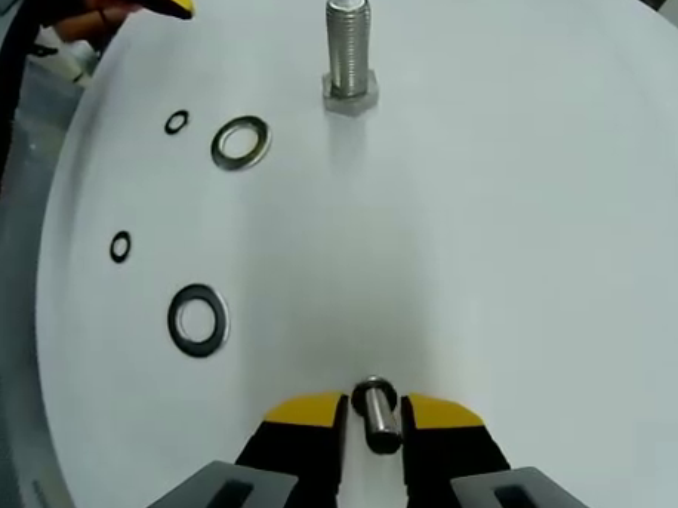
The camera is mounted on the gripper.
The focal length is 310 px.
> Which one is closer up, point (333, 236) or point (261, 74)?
point (333, 236)
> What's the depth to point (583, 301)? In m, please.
0.131 metres
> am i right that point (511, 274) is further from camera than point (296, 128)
no
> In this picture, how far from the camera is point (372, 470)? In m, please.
0.122 metres
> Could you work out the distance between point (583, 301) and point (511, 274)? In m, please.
0.051 metres
